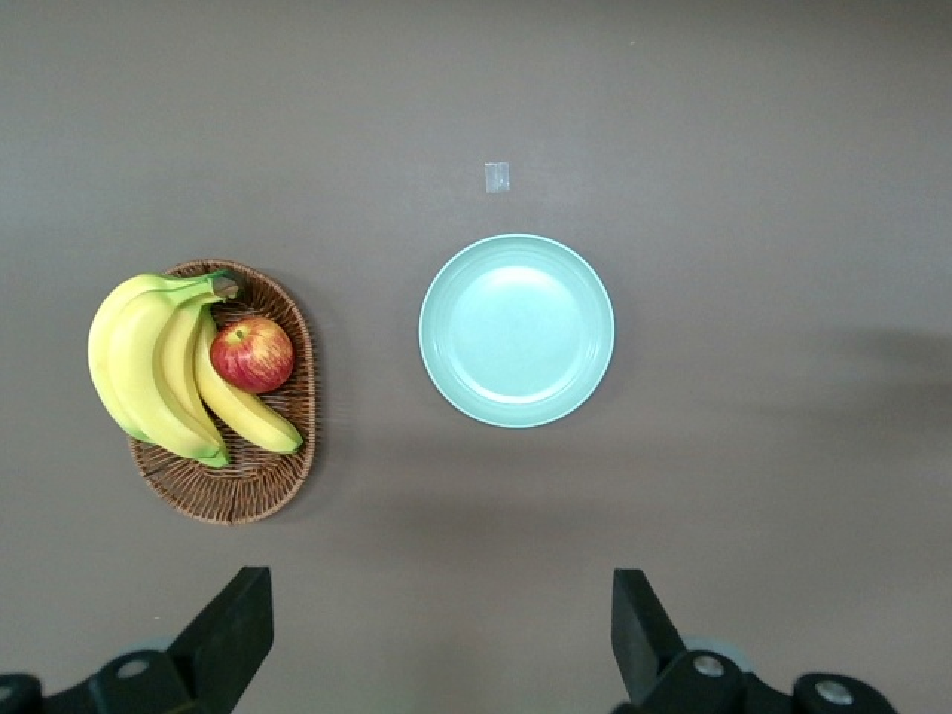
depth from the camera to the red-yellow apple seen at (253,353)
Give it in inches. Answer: The red-yellow apple seen at (253,353) is at a depth of 22.0 inches.
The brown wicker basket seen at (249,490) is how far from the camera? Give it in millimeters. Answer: The z-distance from the camera to the brown wicker basket seen at (249,490) is 633 millimeters.
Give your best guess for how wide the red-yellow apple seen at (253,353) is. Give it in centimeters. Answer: The red-yellow apple seen at (253,353) measures 7.7 centimeters across.
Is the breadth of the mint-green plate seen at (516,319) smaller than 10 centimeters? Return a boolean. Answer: False
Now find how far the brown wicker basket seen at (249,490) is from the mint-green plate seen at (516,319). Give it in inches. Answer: From the mint-green plate seen at (516,319) to the brown wicker basket seen at (249,490) it is 13.7 inches.
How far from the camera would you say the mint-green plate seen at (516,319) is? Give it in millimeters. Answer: The mint-green plate seen at (516,319) sits 604 millimeters from the camera.
